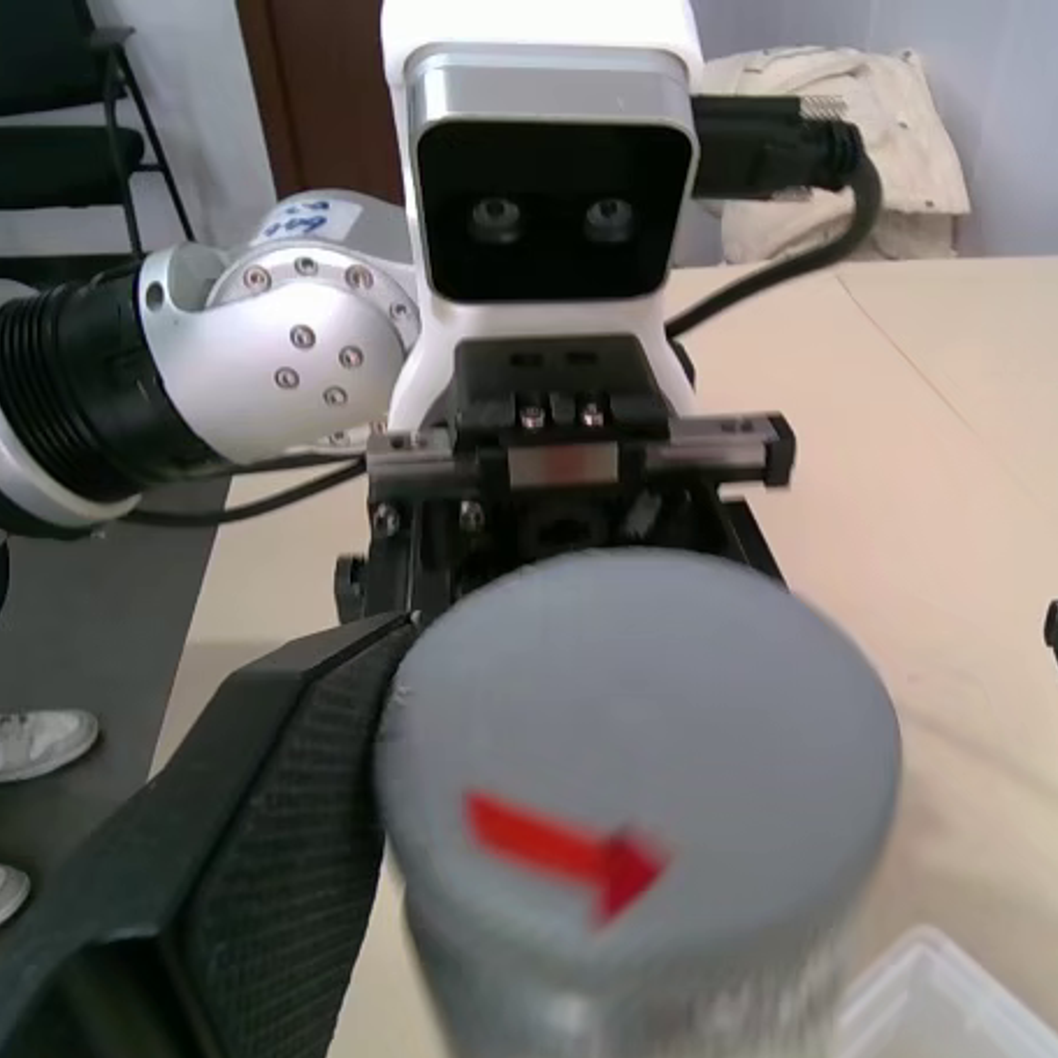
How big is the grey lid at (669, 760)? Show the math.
Actual size ≈ 4.7 cm
Opposite edges: (378, 789), (897, 738)
Apparent size = √((897 - 378)² + (789 - 738)²) = 521 px
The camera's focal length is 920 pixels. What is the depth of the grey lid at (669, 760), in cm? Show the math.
Depth = focal length · actual size / apparent size = 920 · 4.7 / 521 = 8.3 cm
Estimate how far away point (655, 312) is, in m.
0.167
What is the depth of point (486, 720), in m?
0.083
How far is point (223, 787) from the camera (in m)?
0.063
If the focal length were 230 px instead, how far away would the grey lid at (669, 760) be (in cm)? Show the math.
Depth = focal length · actual size / apparent size = 230 · 4.7 / 521 = 2.1 cm
